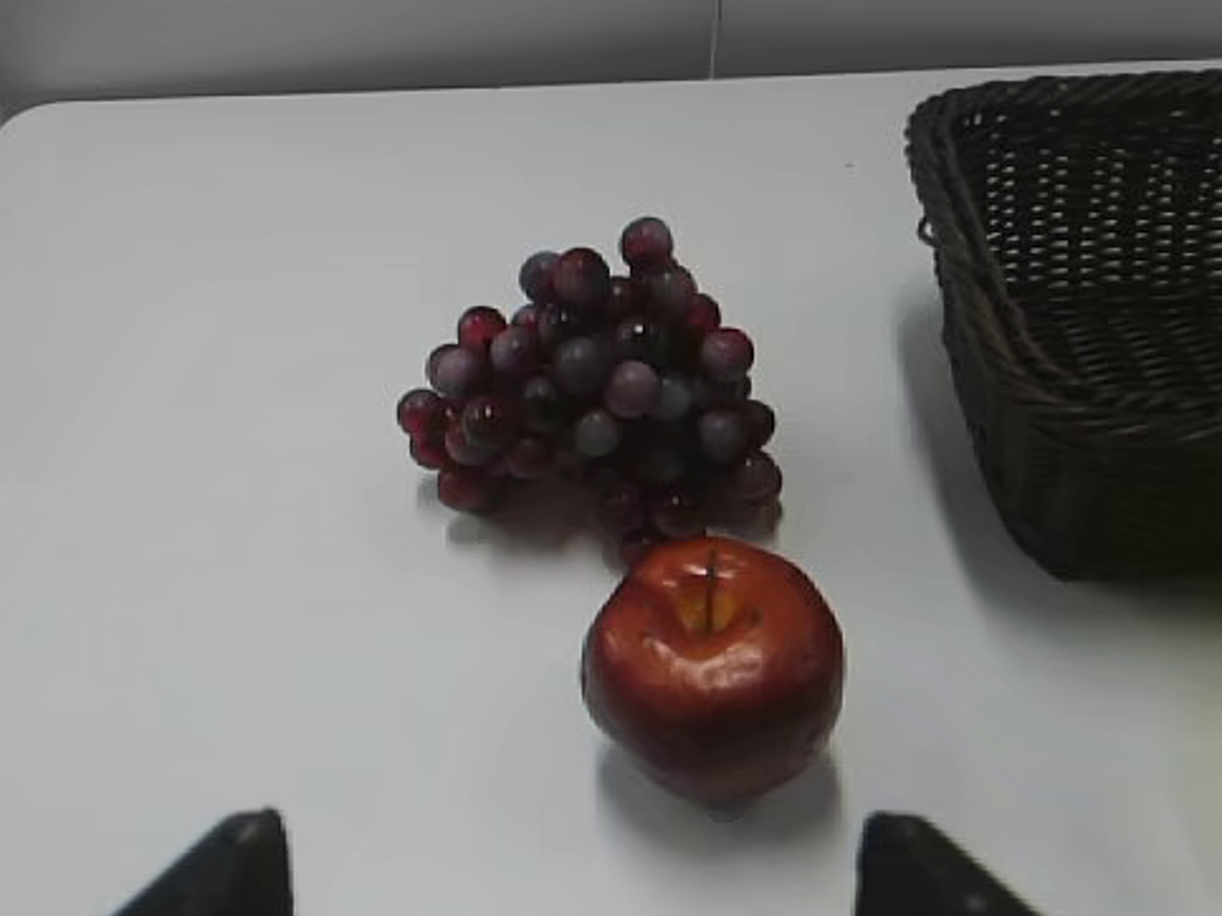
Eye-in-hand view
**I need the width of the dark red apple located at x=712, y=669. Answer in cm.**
~7 cm.

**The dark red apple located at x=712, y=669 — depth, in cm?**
~34 cm.

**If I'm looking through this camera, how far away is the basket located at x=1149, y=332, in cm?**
~51 cm.

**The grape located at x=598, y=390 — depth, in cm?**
~43 cm.

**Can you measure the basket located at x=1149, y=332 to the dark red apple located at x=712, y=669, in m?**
~0.29 m.

